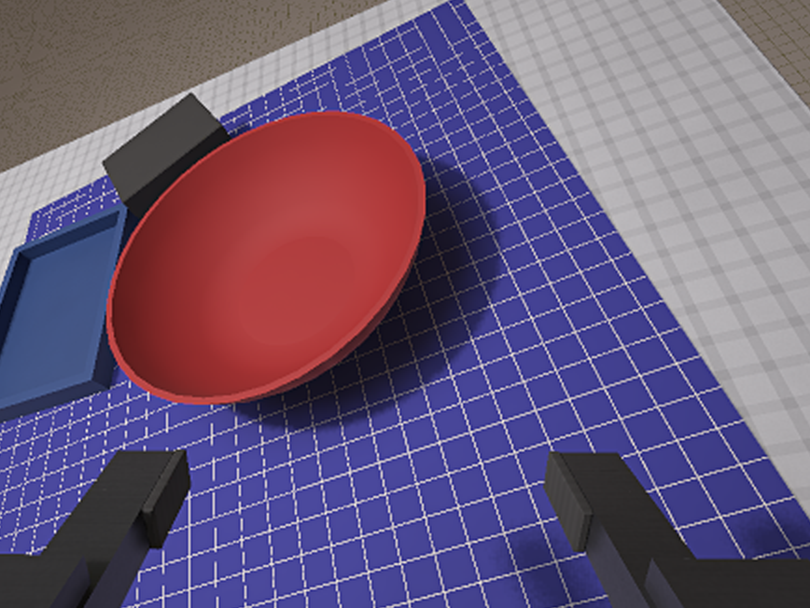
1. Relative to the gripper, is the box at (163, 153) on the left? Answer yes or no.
Yes
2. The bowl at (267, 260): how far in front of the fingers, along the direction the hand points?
197 millimeters
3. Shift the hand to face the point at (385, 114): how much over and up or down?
Right 11 millimeters and up 66 millimeters
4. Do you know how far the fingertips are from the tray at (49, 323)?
311 millimeters
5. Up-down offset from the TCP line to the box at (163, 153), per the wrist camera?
Up 45 millimeters
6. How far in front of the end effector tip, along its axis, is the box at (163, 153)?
247 millimeters
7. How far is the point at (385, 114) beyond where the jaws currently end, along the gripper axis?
262 millimeters
